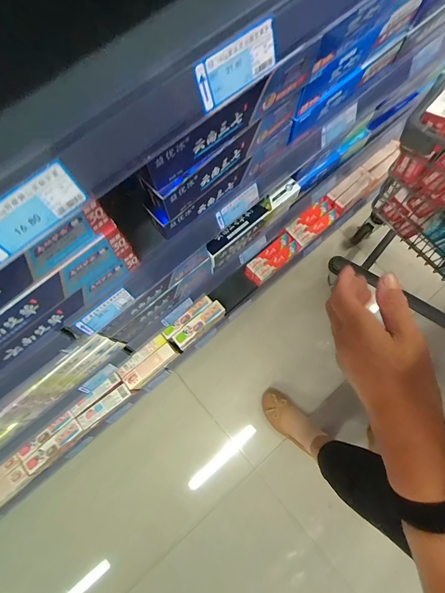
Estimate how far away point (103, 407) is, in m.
0.780
